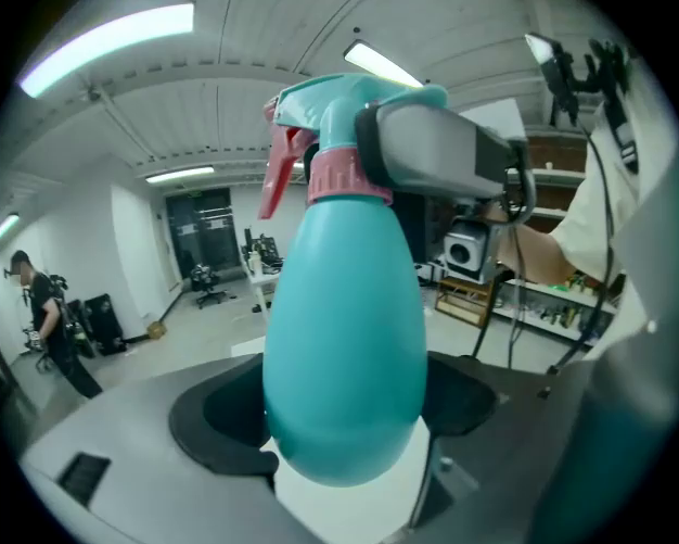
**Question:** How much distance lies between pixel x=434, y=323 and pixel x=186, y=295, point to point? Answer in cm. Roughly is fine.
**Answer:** Estimated: 535cm.

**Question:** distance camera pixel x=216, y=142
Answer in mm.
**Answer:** 2023mm from the camera.

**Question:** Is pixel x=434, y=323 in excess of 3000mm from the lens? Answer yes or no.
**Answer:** no

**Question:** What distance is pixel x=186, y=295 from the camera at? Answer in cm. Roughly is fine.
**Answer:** I'd estimate 324cm.

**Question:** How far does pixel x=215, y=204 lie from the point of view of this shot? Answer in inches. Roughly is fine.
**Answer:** That's 149in.

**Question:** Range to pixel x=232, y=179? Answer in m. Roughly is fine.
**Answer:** Pixel x=232, y=179 sits about 3.58m away.

